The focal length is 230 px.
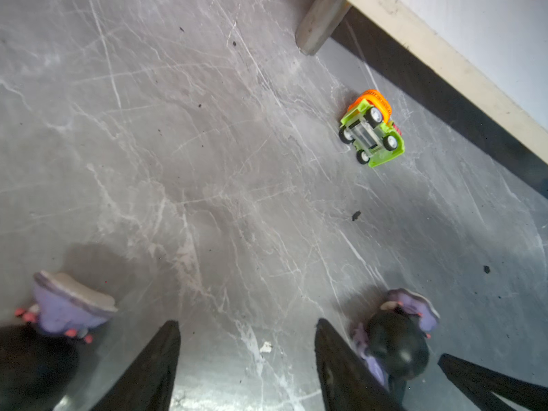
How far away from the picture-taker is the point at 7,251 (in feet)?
0.299

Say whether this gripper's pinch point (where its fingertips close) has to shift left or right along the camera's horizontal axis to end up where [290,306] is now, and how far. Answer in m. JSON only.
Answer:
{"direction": "right", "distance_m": 0.022}

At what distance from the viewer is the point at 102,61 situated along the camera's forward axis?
122 millimetres

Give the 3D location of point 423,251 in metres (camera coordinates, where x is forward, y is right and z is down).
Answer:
(0.219, 0.129, 0.037)

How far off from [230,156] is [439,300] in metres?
0.211

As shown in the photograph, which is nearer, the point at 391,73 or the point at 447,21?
the point at 447,21

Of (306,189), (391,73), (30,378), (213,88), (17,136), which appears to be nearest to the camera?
(30,378)

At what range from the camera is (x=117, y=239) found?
0.112 metres

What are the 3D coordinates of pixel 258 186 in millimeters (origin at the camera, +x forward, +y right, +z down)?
(155, -12, -12)

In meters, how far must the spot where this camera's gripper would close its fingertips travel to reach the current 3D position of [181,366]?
0.052

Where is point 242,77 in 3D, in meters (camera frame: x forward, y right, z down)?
(0.164, -0.024, -0.087)

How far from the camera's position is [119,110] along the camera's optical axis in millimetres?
122

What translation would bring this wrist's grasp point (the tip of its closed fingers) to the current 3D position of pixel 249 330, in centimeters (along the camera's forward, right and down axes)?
(4.2, -0.3, 2.0)

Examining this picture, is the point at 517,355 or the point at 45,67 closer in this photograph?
the point at 45,67

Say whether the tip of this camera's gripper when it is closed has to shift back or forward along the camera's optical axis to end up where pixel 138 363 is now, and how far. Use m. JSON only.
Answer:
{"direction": "back", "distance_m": 0.027}

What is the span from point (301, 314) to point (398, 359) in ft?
0.196

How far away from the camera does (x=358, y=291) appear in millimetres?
178

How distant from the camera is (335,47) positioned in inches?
8.46

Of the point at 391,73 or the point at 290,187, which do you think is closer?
the point at 290,187

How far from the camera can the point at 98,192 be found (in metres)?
0.111

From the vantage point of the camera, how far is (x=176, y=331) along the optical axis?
0.087m

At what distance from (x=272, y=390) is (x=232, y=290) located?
0.059m

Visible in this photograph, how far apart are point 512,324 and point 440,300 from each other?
0.105 metres

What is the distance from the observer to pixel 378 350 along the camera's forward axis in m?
0.152

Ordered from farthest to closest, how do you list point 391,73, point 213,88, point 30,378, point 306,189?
1. point 391,73
2. point 306,189
3. point 213,88
4. point 30,378

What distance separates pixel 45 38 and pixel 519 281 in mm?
447

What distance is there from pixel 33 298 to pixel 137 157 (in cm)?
7.8
